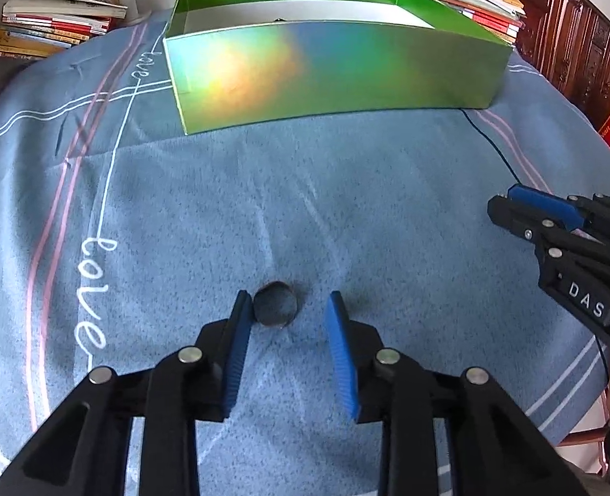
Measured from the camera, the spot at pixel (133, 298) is 127mm away.
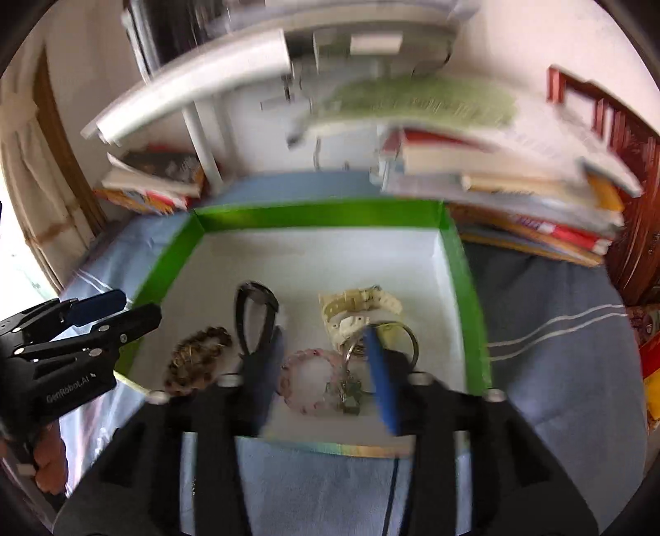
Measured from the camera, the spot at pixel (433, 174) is 223mm away.
